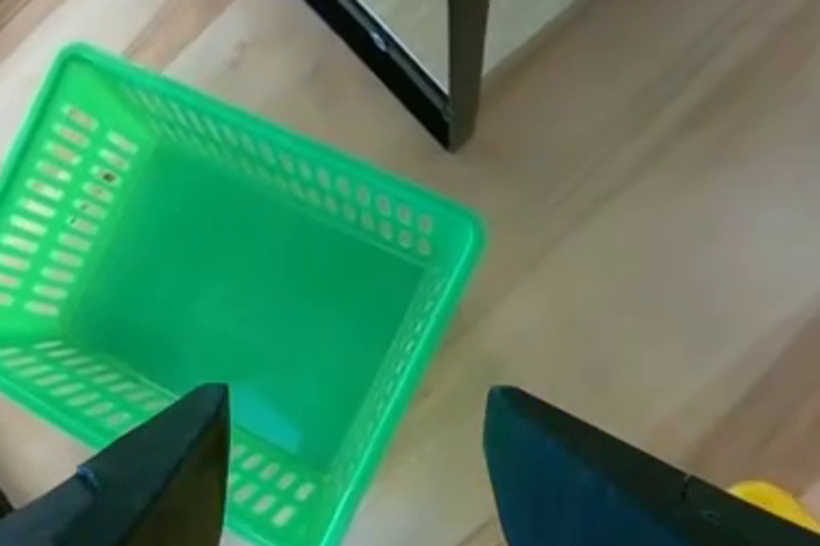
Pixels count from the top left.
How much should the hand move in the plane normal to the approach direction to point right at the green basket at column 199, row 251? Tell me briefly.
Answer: It's 2.1 inches left and 0.8 inches down.
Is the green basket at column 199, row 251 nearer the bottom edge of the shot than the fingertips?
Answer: No.
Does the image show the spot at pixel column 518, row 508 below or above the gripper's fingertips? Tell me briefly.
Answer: In the image, the spot at pixel column 518, row 508 is below the gripper's fingertips.
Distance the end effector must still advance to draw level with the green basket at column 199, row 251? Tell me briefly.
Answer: I'd say 6.5 inches.
